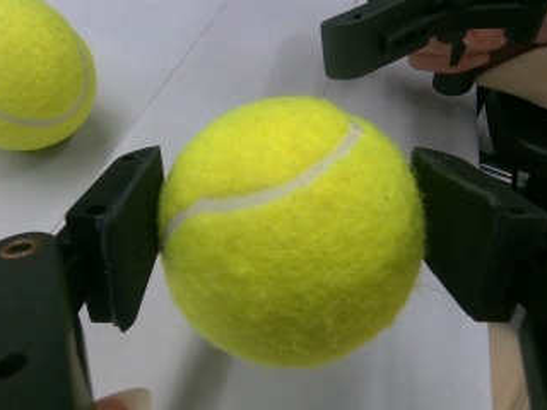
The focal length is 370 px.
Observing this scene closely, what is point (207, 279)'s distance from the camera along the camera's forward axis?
77mm

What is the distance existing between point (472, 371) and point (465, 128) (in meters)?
0.166

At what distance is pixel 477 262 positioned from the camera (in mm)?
80

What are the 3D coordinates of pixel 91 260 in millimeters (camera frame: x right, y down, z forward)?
(-36, 11, 73)

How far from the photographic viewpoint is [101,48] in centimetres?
23.0

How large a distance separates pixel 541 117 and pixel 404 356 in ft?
0.599

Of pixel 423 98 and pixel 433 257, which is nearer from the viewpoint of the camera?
pixel 433 257

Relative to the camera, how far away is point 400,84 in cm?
27.5

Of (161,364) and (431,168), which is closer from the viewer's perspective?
(431,168)

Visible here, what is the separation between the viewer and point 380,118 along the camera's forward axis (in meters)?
0.247

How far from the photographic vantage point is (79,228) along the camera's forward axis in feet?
0.230

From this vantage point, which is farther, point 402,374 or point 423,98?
point 423,98

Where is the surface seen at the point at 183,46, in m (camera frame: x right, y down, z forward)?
(-0.061, -0.107, 0.248)

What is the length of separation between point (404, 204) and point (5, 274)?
0.243ft

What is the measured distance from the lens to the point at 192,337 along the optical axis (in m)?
0.146

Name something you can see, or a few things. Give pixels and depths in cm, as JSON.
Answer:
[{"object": "free ball", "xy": [2, 72], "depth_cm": 13.3}, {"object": "yellow tennis ball", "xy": [293, 231], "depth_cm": 6.6}]

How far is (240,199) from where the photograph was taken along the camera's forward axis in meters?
0.068

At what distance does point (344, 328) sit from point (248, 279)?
0.076ft
